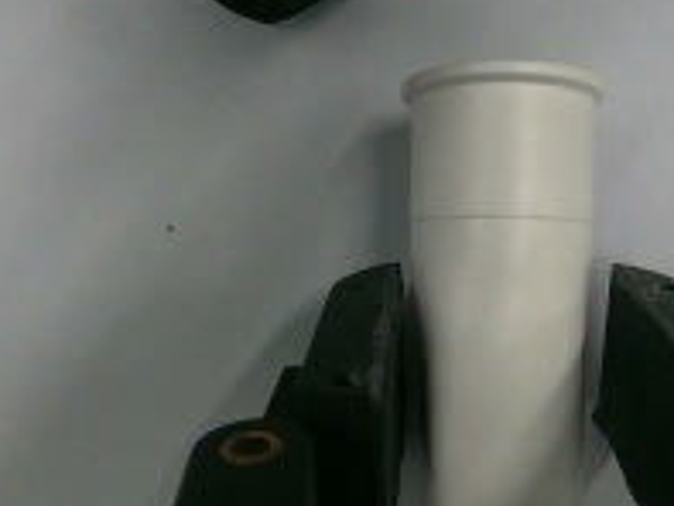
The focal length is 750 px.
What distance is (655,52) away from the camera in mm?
111

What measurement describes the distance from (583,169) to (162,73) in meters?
0.068

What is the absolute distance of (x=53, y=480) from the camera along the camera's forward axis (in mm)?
117

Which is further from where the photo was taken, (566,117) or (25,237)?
(25,237)

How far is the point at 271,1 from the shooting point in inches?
4.18

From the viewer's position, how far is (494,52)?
11.3cm

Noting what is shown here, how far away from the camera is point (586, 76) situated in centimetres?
7.8

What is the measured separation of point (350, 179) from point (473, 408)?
0.047 metres

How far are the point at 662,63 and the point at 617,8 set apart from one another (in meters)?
0.011

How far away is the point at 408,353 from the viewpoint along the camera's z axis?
0.299ft

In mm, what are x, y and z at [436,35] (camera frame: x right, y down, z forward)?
(16, -33, 114)

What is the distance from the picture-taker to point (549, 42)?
11.2 cm

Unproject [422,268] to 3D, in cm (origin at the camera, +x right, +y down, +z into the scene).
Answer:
(1.0, 0.2, 8.4)

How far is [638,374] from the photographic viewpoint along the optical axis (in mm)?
80

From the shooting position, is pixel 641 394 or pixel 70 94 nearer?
pixel 641 394

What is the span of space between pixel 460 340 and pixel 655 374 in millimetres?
21

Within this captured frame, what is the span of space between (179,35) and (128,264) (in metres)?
0.036

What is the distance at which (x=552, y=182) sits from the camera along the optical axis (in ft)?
0.255

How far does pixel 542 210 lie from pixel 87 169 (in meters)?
0.072

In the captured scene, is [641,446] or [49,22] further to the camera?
[49,22]

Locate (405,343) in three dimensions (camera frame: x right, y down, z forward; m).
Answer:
(0.009, 0.011, 0.091)
